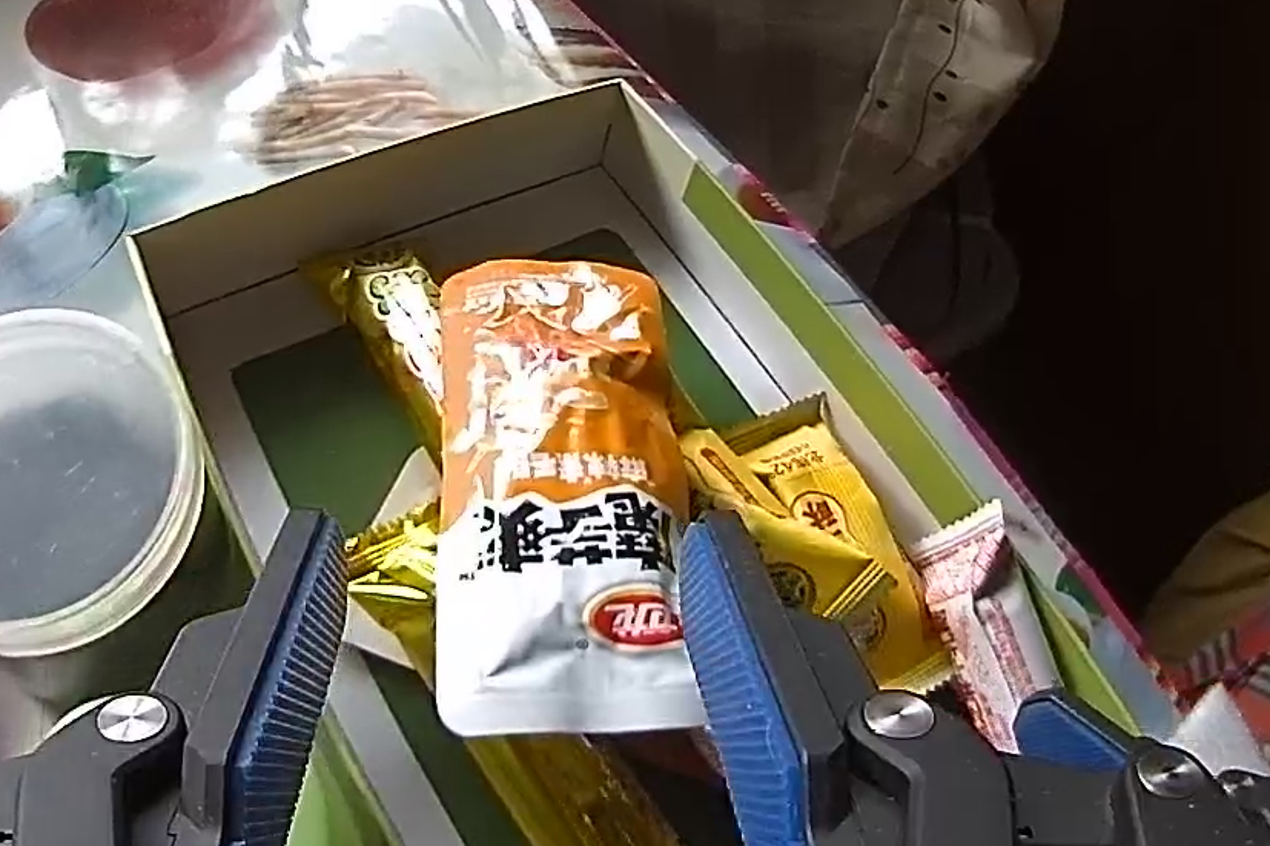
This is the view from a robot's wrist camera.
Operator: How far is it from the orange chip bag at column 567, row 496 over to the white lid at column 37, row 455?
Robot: A straight line from the orange chip bag at column 567, row 496 to the white lid at column 37, row 455 would be 10.0 centimetres long.
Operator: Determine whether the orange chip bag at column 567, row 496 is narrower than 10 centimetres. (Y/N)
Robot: Y.
